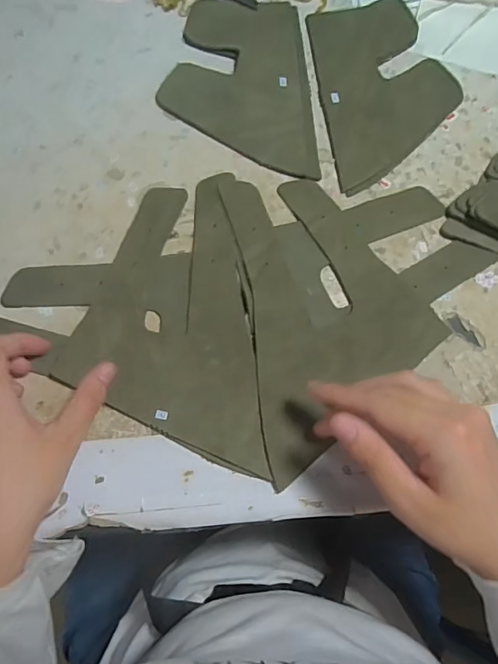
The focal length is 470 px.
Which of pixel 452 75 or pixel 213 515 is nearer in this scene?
pixel 213 515

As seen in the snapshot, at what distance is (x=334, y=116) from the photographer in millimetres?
369

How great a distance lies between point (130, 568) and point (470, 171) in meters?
0.450

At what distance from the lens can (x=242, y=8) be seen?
391 mm

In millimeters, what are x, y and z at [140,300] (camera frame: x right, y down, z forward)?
(-75, -21, 328)

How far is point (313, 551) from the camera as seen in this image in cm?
39.0

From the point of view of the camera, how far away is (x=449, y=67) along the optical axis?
38.7 cm

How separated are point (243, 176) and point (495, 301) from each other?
20.4 cm

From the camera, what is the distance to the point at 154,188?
1.147 feet

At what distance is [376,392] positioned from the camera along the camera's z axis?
25.7cm

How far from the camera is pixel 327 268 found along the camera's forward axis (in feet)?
1.120

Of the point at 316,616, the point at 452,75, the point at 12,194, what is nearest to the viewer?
the point at 316,616

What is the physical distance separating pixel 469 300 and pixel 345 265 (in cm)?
9.2

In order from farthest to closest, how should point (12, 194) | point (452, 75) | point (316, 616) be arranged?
point (452, 75), point (12, 194), point (316, 616)

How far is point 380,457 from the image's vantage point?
0.785ft

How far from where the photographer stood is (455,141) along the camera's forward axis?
37.2 cm

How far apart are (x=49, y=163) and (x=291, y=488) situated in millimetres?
288

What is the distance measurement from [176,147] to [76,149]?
74 millimetres

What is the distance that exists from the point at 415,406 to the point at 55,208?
0.915 ft

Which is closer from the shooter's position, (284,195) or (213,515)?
(213,515)

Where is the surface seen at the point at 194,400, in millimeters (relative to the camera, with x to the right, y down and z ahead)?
(-36, 45, 312)

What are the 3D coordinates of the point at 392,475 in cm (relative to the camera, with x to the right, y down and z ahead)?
(7.2, 7.2, 23.6)
